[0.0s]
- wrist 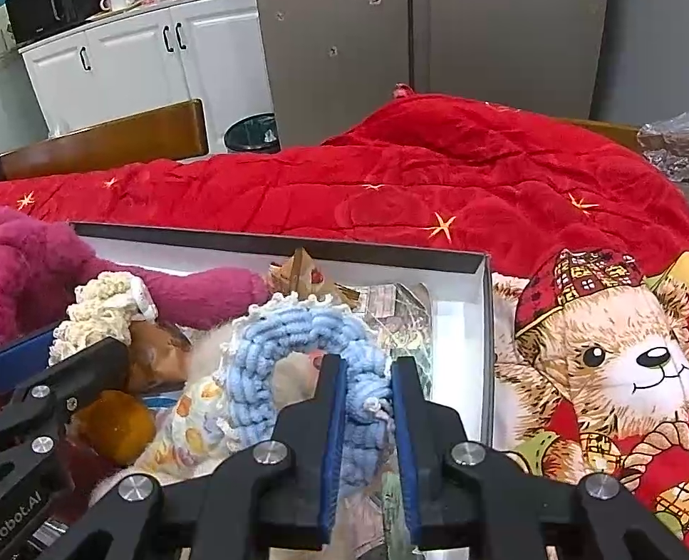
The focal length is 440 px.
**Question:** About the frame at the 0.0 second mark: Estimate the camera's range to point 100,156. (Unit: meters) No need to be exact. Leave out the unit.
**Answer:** 0.52

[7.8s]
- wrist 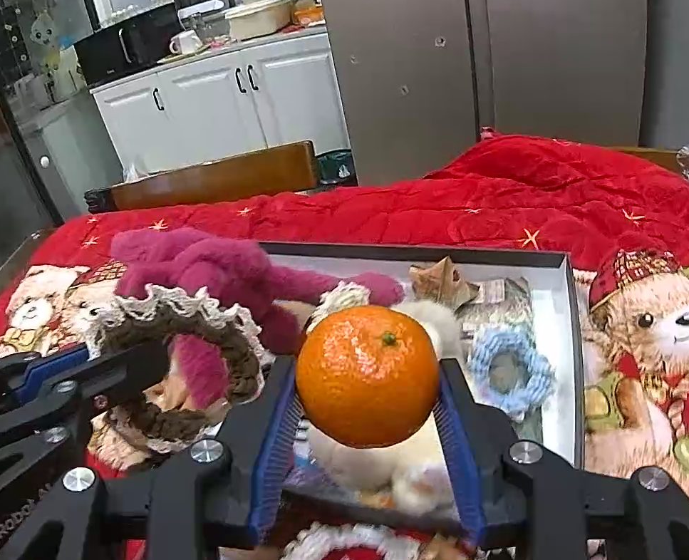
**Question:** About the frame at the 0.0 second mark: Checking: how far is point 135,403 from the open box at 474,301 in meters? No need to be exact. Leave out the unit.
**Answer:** 0.18

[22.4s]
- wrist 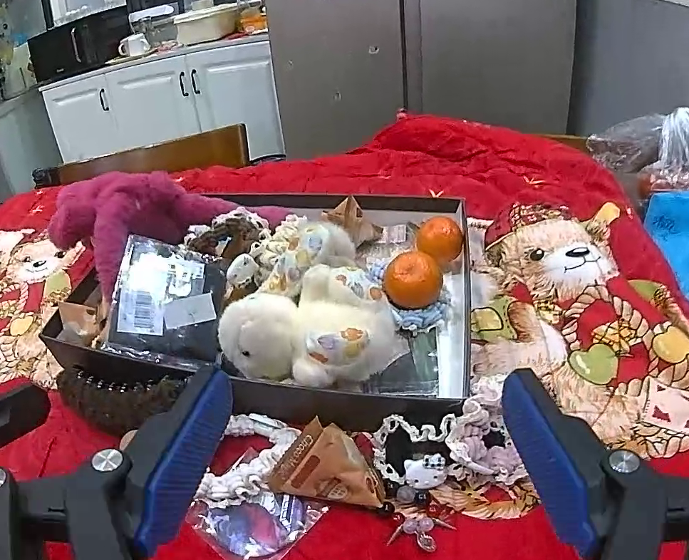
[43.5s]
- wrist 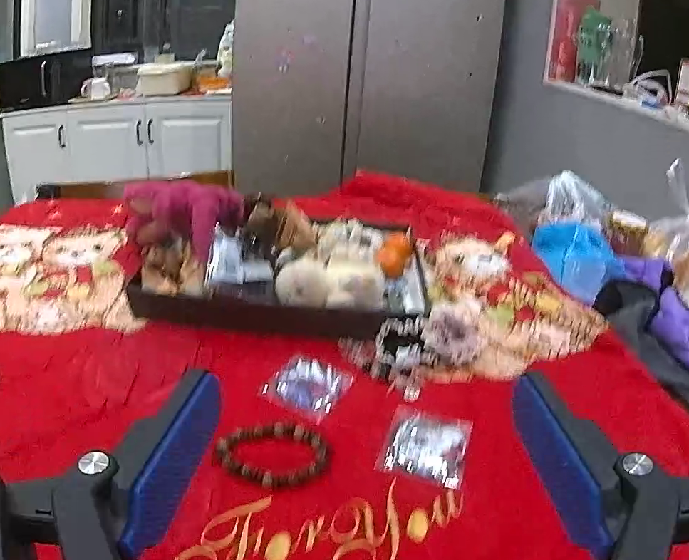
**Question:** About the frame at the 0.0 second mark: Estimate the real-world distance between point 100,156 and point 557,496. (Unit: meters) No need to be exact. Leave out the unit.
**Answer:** 0.63

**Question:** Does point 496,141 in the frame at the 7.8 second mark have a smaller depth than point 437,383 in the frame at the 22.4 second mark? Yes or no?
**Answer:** no

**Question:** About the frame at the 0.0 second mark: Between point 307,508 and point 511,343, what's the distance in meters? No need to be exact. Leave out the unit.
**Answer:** 0.19

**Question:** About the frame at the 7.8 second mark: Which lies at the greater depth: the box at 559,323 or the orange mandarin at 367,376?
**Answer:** box

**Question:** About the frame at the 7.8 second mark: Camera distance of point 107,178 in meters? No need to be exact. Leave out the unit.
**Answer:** 2.12

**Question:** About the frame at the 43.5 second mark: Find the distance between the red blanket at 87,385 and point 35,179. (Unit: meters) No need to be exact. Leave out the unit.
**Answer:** 2.05

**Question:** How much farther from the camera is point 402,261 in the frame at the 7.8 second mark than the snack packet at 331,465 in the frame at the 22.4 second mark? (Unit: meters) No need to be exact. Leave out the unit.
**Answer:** 0.16

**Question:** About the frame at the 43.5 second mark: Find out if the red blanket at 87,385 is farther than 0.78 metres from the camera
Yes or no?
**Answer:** no

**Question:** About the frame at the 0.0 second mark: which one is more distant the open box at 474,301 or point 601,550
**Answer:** open box at 474,301

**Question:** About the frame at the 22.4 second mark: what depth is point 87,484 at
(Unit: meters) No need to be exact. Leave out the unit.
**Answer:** 0.07

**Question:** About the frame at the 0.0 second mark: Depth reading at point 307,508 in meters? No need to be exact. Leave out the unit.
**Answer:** 0.07

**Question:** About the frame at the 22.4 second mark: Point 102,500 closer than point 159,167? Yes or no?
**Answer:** yes

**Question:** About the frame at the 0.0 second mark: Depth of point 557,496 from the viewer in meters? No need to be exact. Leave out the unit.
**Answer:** 0.06

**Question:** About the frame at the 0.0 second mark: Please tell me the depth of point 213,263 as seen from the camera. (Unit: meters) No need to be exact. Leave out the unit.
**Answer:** 0.27

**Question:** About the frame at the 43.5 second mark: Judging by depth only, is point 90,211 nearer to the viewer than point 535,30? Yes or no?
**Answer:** yes

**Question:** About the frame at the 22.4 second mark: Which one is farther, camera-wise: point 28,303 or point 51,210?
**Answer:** point 51,210

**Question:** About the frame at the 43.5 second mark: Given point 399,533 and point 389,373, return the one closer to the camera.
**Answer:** point 399,533

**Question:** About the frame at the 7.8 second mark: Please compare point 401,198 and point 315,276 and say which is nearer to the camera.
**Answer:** point 315,276

